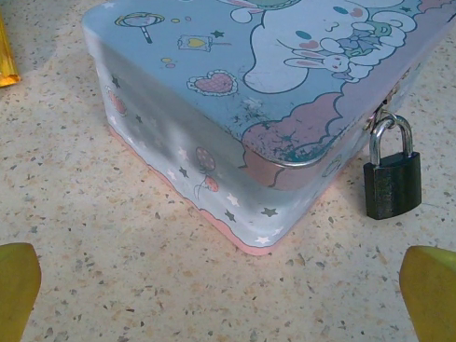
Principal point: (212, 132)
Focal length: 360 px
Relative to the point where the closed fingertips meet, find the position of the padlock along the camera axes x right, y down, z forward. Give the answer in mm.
(88, -16, 86)
